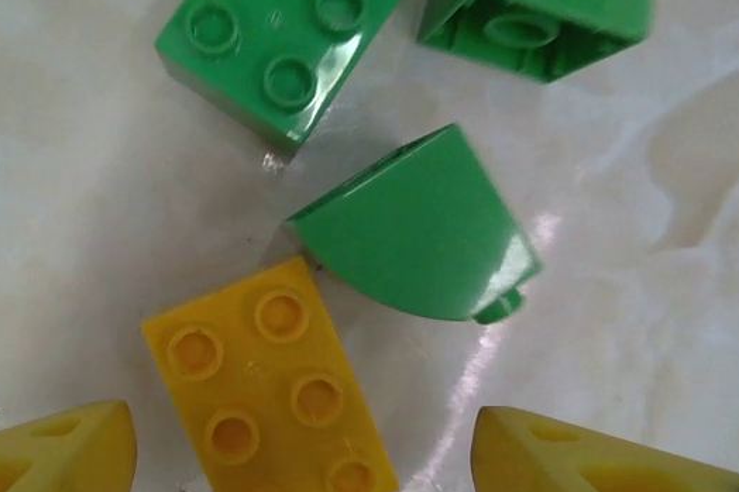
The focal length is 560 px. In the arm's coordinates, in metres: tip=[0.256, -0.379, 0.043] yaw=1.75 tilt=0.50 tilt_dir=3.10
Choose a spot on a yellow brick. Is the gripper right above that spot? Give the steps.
Yellow brick: pixel (270, 420)
Going straight down, the gripper lands at: (301, 424)
Error right in the picture ≈ -0.006 m
Error up in the picture ≈ 0.000 m
Picture right, in the arm's axes = (cos(yaw), sin(yaw)) = (cos(1.75), sin(1.75)) = (-0.178, 0.984)
Picture up, in the arm's axes = (-sin(yaw), cos(yaw)) = (-0.984, -0.178)
Move = error right × picture right + error up × picture up = -0.006 × (-0.178, 0.984) + 0.000 × (-0.984, -0.178) = (0.001, -0.006) m
Goal = tip + move = (0.256, -0.379) + (0.001, -0.006) = (0.257, -0.385) m
Length of the move = √(0.001² + (-0.006)²) = 0.006 m
Lined up (within 0.02 m)? 0.006 < 0.02, so yes
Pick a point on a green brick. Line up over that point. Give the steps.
Green brick: pixel (295, 7)
Going straight down, the gripper lands at: (301, 424)
Error right in the picture ≈ -0.002 m
Error up in the picture ≈ 0.074 m
Picture right, in the arm's axes = (cos(yaw), sin(yaw)) = (cos(1.75), sin(1.75)) = (-0.178, 0.984)
Picture up, in the arm's axes = (-sin(yaw), cos(yaw)) = (-0.984, -0.178)
Move = error right × picture right + error up × picture up = -0.002 × (-0.178, 0.984) + 0.074 × (-0.984, -0.178) = (-0.072, -0.015) m
Goal = tip + move = (0.256, -0.379) + (-0.072, -0.015) = (0.184, -0.394) m
Length of the move = √((-0.072)² + (-0.015)²) = 0.074 m
Lined up before the move (within 0.02 m)? 0.074 ≥ 0.02, so no
